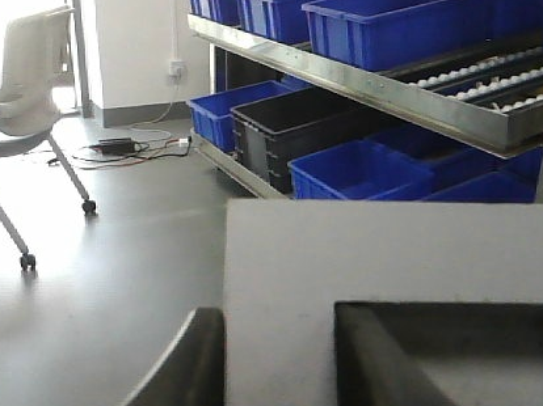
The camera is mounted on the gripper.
Query: How far into the scene is the point at (1, 244), counting from the camera?
Result: 2.45 m.
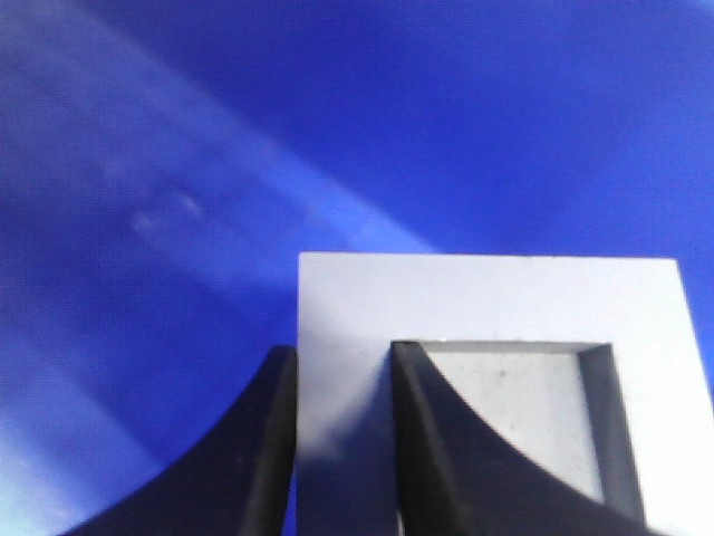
Query: How far into the scene is the point at (121, 444), counting from the camera?
Result: 0.23 m.
